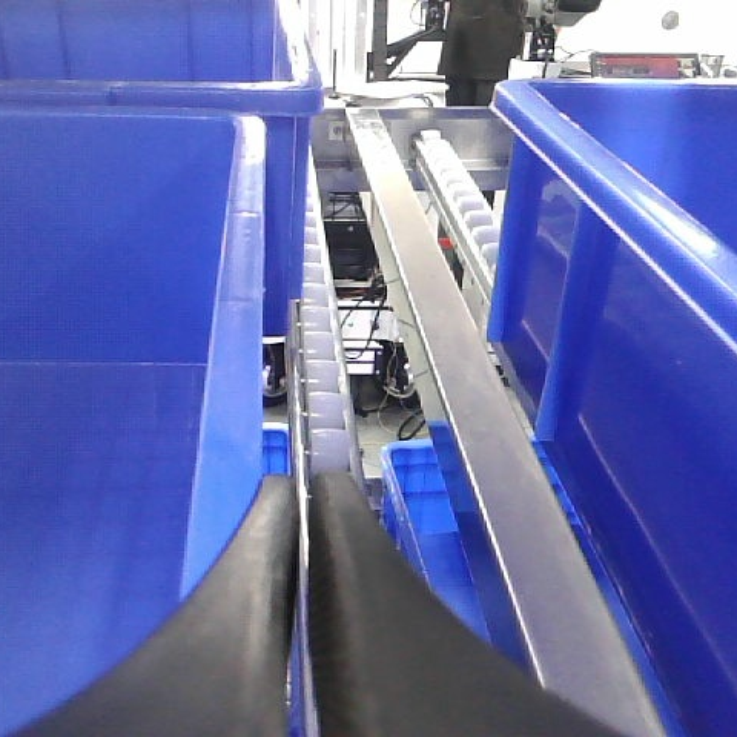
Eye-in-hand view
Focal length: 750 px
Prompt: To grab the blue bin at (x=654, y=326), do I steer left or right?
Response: For the blue bin at (x=654, y=326), it's right.

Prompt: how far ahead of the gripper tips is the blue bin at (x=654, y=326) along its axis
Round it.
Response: Approximately 0.18 meters.

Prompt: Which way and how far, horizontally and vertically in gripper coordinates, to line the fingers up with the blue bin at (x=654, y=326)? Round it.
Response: Move the gripper 0.14 meters to the right and 0.04 meters down.

